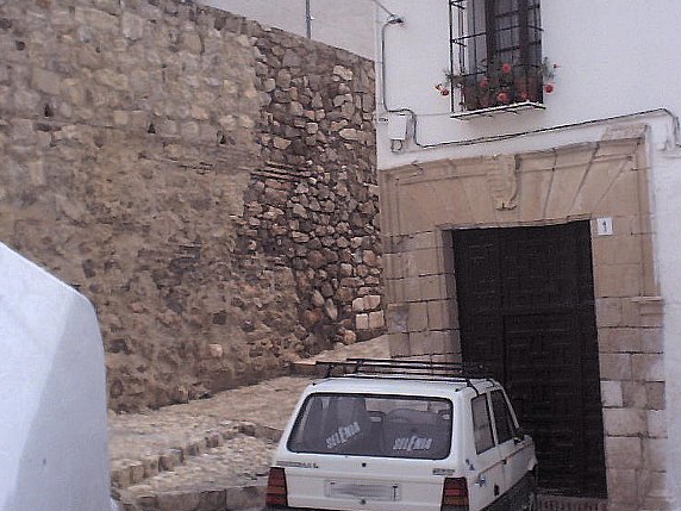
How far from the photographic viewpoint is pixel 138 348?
36.7 feet

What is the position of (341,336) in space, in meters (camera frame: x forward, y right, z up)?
(14.02, 0.01, -1.11)

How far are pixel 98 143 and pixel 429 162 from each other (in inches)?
154

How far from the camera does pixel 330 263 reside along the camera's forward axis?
45.9ft

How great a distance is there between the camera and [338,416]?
6.06 meters

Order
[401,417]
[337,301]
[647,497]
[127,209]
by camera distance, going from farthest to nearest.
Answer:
[337,301] → [127,209] → [647,497] → [401,417]

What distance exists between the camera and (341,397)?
612cm

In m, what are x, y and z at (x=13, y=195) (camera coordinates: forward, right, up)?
(10.05, -3.19, 0.58)

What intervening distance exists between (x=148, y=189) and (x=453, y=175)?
4.07 meters

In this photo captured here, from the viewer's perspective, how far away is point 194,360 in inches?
466

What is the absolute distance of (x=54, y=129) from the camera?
10485 mm

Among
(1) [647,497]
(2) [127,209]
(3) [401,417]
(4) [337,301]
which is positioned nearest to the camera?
(3) [401,417]

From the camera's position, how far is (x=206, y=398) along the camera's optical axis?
12.0m

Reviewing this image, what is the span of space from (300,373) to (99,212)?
3578mm

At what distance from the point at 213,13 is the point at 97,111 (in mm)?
2287

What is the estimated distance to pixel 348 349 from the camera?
45.5 feet

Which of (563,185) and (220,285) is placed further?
(220,285)

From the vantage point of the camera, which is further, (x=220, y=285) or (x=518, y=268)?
(x=220, y=285)

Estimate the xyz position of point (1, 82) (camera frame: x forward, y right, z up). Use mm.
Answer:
(10019, -3314, 1691)

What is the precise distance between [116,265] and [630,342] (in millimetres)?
5656

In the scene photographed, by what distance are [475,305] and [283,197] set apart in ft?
16.2

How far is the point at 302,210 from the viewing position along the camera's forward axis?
13.6 meters

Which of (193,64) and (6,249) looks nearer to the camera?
(6,249)
